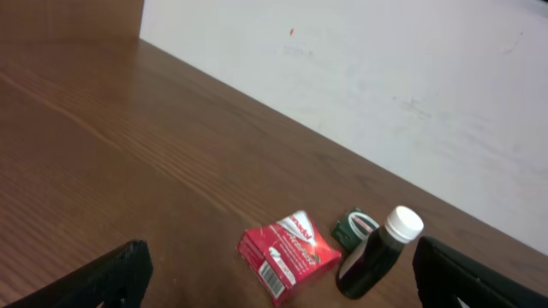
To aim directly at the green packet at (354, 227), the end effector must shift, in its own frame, down.
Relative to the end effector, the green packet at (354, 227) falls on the right.
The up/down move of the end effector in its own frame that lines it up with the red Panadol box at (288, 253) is 13.2cm down.
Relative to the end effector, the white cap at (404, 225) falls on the right.
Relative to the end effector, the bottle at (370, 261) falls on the right.
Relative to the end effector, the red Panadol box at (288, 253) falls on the right.
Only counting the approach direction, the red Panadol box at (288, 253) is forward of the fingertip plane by 12.9cm.
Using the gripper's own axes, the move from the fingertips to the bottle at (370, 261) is 9.4cm right, 14.4cm down and 13.0cm forward.
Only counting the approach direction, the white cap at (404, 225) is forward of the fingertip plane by 13.1cm.
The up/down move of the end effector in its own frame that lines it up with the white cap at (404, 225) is 9.9cm down.
